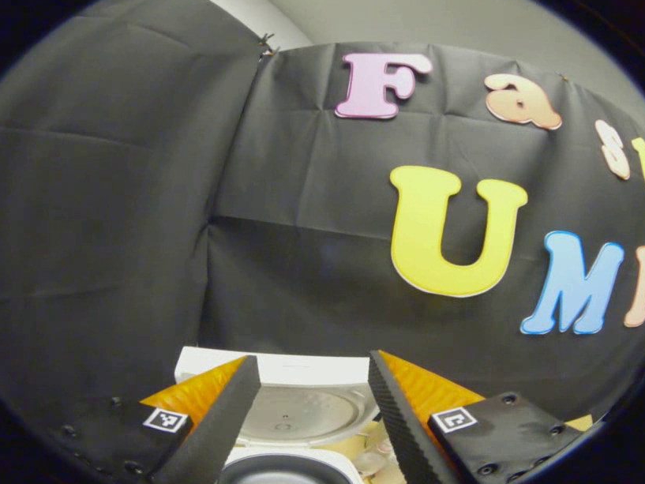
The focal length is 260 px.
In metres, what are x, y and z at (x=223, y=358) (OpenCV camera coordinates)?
(-0.105, 0.142, 0.229)

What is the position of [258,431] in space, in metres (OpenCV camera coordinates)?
(-0.098, 0.337, 0.278)

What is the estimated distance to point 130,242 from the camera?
0.522 m

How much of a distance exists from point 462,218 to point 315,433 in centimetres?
61.3

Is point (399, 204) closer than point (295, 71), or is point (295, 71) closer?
point (399, 204)

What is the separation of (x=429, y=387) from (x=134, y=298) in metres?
0.720

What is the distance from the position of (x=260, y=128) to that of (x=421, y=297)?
0.806m

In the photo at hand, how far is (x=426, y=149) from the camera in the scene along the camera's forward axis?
23.90 inches

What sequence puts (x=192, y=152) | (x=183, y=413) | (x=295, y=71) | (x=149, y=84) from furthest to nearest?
(x=295, y=71) > (x=192, y=152) > (x=149, y=84) > (x=183, y=413)

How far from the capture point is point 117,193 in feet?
1.534

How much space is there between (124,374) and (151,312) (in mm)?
253

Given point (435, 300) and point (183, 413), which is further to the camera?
point (435, 300)

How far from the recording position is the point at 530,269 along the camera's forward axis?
0.482 meters

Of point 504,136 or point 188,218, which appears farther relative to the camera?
point 188,218

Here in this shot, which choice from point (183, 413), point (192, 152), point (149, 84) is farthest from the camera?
point (192, 152)

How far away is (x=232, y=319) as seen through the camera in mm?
737

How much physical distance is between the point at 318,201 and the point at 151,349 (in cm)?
71.1

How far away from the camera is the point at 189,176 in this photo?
0.684m

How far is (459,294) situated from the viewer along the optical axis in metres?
0.539

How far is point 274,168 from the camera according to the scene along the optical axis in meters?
0.748

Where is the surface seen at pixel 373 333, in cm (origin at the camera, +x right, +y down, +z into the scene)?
(13.6, 27.3, 61.4)

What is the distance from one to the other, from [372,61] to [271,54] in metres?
0.529

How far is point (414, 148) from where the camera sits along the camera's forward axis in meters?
0.619
